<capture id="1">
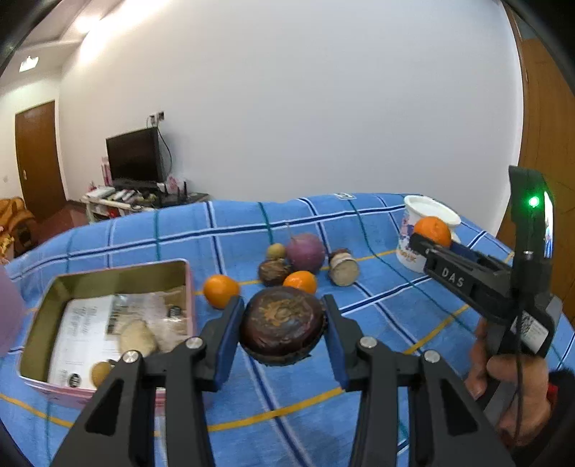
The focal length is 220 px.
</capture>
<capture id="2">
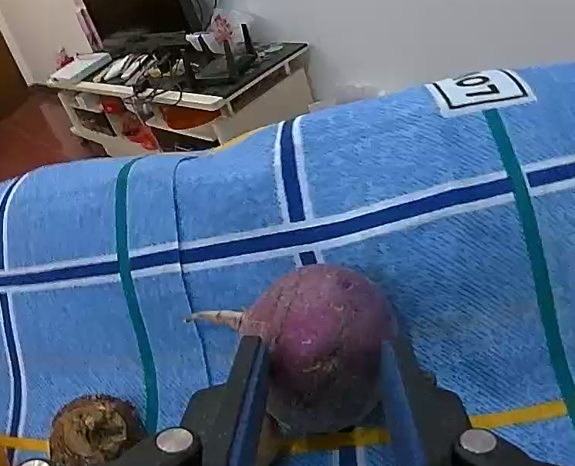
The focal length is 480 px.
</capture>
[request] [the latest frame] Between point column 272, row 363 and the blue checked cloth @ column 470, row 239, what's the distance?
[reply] 0.08 m.
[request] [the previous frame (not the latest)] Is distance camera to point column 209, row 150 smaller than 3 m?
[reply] Yes.
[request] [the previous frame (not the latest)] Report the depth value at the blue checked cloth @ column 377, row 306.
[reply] 0.23 m.
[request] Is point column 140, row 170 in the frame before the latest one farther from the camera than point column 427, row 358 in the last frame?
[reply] Yes.
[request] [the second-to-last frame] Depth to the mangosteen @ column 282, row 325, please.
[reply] 0.09 m.
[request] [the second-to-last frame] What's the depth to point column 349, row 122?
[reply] 1.01 m.
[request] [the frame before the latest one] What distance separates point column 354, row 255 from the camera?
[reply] 0.33 m.
